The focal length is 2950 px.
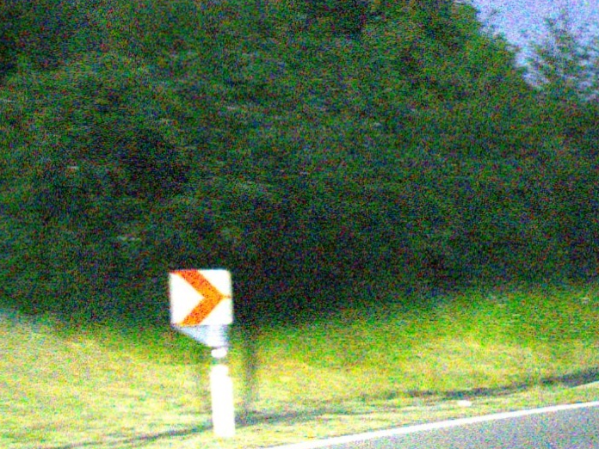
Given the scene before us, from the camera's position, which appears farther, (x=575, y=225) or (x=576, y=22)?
(x=576, y=22)

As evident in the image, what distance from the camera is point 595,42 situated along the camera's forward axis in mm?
65497

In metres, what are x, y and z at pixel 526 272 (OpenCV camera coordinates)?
(3.69, 0.77, 47.90)

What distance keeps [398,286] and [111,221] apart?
518 centimetres

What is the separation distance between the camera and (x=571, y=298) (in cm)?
4798

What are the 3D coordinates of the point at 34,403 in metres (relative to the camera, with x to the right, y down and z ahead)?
(-2.77, 1.87, 31.00)

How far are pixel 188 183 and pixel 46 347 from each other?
12.0 ft

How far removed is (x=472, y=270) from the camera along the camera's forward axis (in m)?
40.7

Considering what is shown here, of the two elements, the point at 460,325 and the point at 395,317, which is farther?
the point at 460,325

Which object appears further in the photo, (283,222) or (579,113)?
(579,113)

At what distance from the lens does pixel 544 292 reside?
157ft

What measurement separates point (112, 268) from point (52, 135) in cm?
243

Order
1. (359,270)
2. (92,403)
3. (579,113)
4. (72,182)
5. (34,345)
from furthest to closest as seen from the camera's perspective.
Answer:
(579,113) → (359,270) → (72,182) → (34,345) → (92,403)

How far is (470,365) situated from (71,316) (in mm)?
9128

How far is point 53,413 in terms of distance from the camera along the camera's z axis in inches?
1203

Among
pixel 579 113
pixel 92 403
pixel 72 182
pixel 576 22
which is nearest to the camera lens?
pixel 92 403

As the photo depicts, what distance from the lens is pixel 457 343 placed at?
147 feet

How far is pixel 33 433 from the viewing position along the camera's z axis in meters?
29.1

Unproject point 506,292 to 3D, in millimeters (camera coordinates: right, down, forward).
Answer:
(3319, 1069, 47225)

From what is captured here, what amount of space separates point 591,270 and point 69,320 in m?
13.8

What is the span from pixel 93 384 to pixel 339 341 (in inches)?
298

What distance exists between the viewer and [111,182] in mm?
36385

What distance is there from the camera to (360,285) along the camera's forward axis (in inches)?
1565
